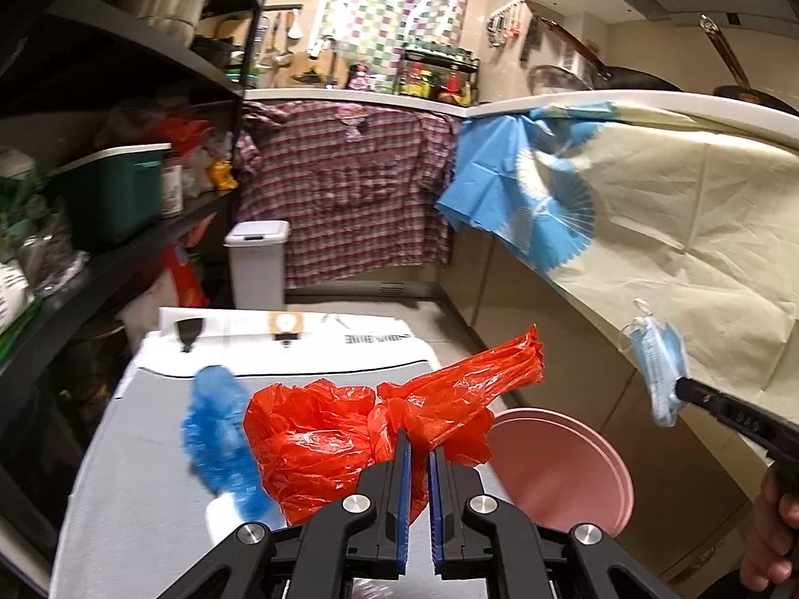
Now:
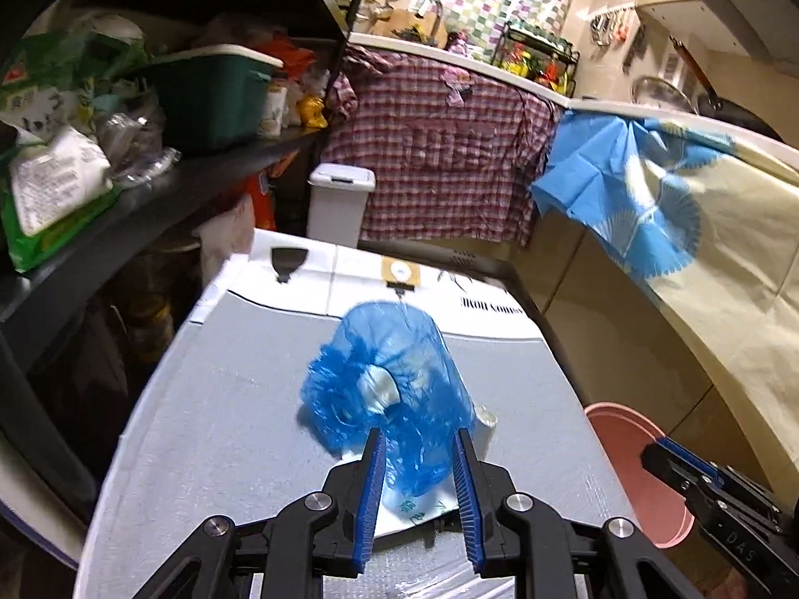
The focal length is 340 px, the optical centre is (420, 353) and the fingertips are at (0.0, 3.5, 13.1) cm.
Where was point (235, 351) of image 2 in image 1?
[146, 419]
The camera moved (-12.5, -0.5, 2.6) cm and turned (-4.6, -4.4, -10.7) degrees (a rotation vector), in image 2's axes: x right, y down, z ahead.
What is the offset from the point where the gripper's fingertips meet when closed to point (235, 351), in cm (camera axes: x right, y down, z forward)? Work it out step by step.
In image 1: (146, 419)
Lens distortion: too large to triangulate
Depth by eye ≈ 30.2 cm
Right of the camera ≈ -18.4 cm
Down from the camera ≈ -0.1 cm
Offset = (right, down, depth) - fingertips = (-18.4, -0.1, 30.2) - (0.0, 3.5, 13.1) = (-18.4, -3.6, 17.1) cm
Between the fingers? no
